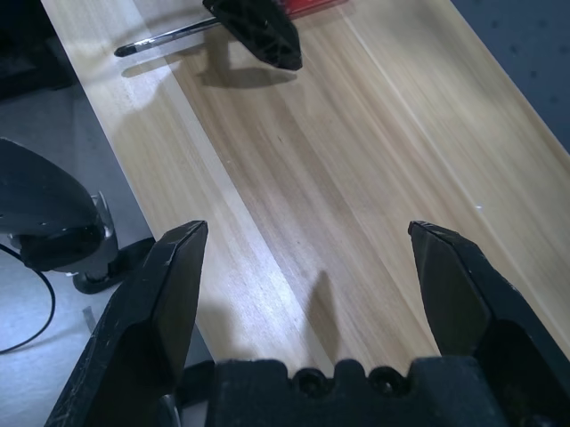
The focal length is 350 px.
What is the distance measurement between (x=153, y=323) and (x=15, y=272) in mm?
805

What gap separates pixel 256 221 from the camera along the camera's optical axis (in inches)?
7.94

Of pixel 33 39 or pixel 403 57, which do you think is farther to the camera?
pixel 33 39

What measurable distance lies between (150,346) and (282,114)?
17.8 cm

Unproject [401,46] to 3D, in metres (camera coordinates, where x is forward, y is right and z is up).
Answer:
(0.263, 0.089, 0.125)

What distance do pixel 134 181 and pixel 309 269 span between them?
111 millimetres

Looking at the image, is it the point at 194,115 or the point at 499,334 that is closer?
the point at 499,334

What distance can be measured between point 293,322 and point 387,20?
0.774ft

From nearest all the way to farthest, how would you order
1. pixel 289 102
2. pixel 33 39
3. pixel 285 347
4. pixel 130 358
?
pixel 130 358
pixel 285 347
pixel 289 102
pixel 33 39

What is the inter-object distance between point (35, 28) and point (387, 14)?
0.74m

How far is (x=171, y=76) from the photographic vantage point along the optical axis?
22.4cm

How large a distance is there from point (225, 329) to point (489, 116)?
0.23 m

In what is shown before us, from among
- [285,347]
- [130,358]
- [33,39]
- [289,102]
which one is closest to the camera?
[130,358]

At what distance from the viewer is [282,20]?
0.21 meters

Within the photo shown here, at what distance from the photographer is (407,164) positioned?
229 mm

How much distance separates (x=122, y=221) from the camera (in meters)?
0.75

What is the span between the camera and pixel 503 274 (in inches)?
8.42

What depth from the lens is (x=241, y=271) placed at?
0.19 m

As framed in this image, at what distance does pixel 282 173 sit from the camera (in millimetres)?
214

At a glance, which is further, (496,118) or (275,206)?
(496,118)

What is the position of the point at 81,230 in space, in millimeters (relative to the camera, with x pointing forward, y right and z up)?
(407, -233, -21)

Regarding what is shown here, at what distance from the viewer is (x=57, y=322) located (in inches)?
26.68

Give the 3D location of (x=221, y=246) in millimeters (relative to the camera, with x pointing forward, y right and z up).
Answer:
(194, -33, -19)
